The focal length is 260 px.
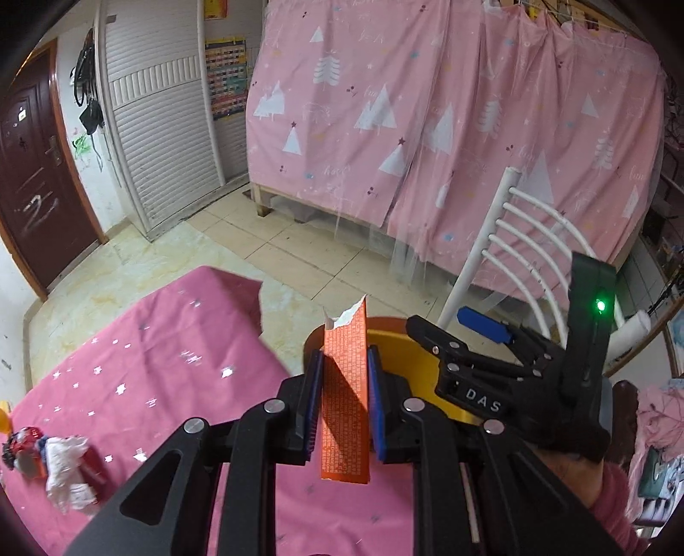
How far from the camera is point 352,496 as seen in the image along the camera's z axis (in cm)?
14.9

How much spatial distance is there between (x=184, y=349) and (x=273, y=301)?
1020 mm

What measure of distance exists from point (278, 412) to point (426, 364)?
0.345 metres

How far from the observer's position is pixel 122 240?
1.566 m

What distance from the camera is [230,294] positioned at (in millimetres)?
281

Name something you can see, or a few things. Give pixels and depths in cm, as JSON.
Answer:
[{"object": "pink star-print cloth", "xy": [140, 364], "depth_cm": 20.4}, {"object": "orange torn-open packet", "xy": [345, 394], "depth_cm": 10.3}, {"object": "pink-curtained bed", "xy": [426, 128], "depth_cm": 88.3}, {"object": "yellow bin", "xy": [423, 367], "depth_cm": 38.8}]

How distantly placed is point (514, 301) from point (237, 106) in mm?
2315

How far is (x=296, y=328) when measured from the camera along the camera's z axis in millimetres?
1136

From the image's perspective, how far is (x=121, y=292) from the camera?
1.217 meters

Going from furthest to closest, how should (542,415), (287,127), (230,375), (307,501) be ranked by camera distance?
(287,127), (230,375), (307,501), (542,415)

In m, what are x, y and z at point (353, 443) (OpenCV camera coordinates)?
(0.004, 0.057, 0.087)

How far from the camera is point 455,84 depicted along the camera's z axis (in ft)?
2.317

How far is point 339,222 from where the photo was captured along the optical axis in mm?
1329

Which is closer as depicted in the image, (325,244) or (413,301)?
(413,301)

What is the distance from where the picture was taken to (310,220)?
159.7 centimetres

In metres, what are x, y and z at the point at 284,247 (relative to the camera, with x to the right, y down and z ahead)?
(-0.345, -0.257, 1.489)

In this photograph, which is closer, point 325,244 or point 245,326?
point 245,326

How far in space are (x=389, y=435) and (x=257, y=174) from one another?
64.58 inches
